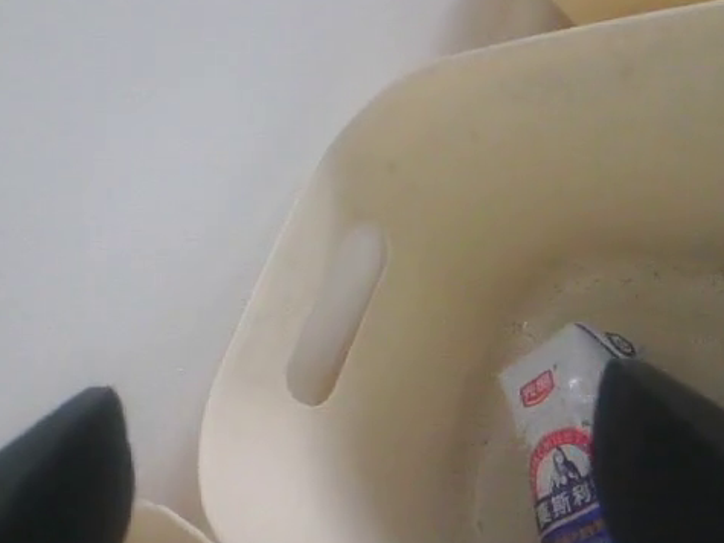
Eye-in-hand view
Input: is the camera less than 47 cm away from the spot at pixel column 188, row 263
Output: Yes
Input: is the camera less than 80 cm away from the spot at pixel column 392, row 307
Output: Yes
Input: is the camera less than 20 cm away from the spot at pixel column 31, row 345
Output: No
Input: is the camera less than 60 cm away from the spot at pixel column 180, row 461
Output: Yes
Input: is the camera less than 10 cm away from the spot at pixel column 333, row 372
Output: No
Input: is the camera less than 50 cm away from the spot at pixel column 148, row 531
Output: Yes
